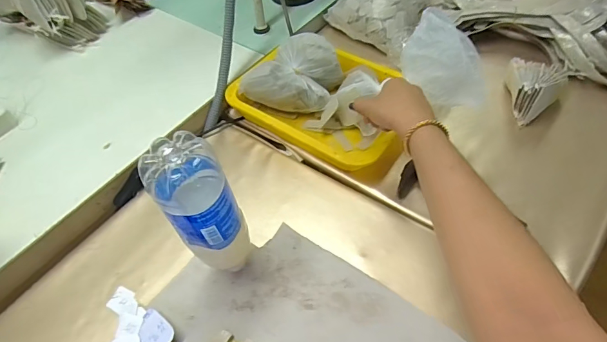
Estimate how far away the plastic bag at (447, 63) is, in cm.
56.0
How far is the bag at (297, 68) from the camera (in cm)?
63.1
